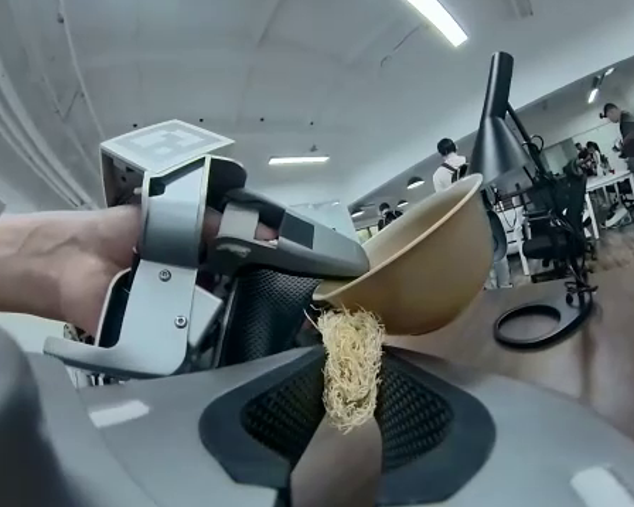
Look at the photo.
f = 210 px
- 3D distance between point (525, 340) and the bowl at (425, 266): 338 mm
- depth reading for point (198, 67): 2114 mm
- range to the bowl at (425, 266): 98 mm
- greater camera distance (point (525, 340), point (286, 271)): point (525, 340)
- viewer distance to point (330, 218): 5046 mm
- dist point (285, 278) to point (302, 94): 3939 mm
